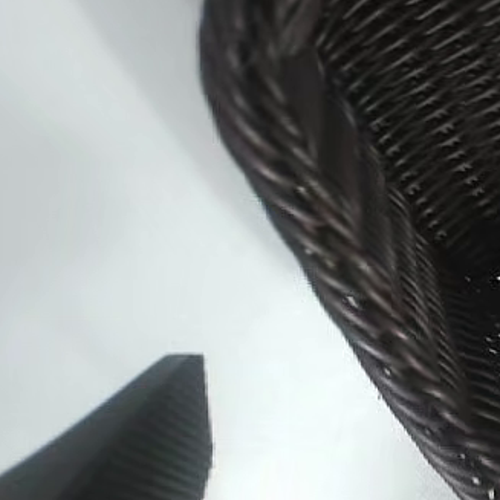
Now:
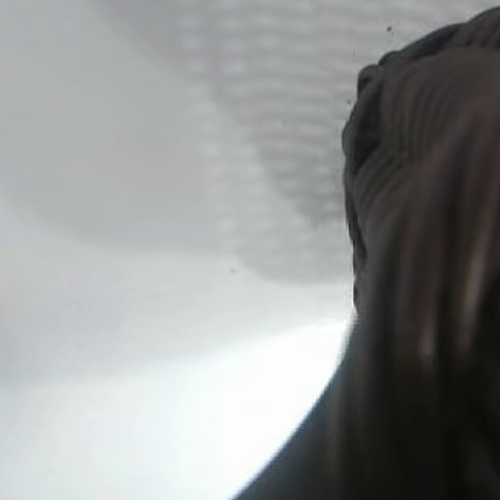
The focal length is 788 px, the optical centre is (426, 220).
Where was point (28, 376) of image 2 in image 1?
[107, 213]
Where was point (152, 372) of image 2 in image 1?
[211, 232]
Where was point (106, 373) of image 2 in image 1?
[172, 225]
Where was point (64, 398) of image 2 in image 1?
[134, 241]
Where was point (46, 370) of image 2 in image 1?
[123, 211]
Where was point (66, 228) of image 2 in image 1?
[161, 82]
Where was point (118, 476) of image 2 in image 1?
[166, 326]
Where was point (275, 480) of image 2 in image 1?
on the gripper
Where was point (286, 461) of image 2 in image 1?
on the gripper
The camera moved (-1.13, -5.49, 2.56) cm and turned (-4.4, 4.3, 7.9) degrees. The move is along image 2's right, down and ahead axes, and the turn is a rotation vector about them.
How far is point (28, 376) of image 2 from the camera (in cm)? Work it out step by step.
In image 1: (107, 213)
Lens distortion: small
Without the rotation = (107, 213) rotated by (4.4, -4.3, -7.9) degrees = (33, 201)
Shift in y = 201 - 376 = -175 px
Pixels from centre = 201 - 220 = -19 px
Depth = (focal length * move down - pixels from centre * move ahead) / shift = (788 * (-5.49) - (-19) * 2.56) / (-175) = (-4326.12 - (-48.64)) / (-175) = -4277.48 / (-175) = 24.4 cm
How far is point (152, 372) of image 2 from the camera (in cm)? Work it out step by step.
In image 1: (211, 232)
Lens distortion: small
Without the rotation = (211, 232) rotated by (4.4, -4.3, -7.9) degrees = (146, 205)
Shift in y = 205 - 372 = -167 px
Pixels from centre = 205 - 220 = -15 px
Depth = (focal length * move down - pixels from centre * move ahead) / shift = (788 * (-5.49) - (-15) * 2.56) / (-167) = (-4326.12 - (-38.4)) / (-167) = -4287.72 / (-167) = 25.7 cm
